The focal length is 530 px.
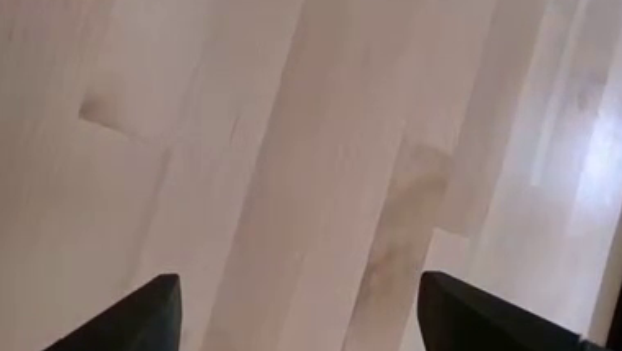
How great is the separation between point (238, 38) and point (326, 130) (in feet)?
0.239

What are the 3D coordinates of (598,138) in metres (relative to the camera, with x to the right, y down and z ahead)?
(0.229, -0.029, 0.459)

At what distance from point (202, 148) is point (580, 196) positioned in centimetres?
32.5

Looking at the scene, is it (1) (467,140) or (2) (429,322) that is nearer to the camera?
(2) (429,322)

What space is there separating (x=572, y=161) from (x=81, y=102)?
0.371 meters

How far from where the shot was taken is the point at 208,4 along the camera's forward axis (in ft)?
0.878

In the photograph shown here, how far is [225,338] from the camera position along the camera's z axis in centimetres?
28.0

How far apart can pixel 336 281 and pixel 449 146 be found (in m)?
0.120

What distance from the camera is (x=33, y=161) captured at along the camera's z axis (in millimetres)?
224

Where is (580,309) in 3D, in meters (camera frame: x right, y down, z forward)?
(0.221, 0.111, 0.463)

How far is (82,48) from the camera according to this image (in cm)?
23.4

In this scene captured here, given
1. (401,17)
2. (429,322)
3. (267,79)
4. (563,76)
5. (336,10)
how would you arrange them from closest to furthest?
1. (429,322)
2. (267,79)
3. (336,10)
4. (401,17)
5. (563,76)

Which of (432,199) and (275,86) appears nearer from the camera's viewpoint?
(275,86)

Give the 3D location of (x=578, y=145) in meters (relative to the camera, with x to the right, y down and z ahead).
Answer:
(0.208, -0.023, 0.445)

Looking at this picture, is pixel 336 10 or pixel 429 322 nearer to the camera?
pixel 429 322

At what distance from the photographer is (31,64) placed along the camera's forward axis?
22.3 cm

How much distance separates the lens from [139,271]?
25.3cm

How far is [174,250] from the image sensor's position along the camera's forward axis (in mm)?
263

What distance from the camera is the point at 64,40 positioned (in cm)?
23.0

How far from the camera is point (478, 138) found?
0.381m

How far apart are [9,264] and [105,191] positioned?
5.4cm

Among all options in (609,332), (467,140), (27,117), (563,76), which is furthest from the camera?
(609,332)

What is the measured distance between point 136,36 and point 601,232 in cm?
40.8
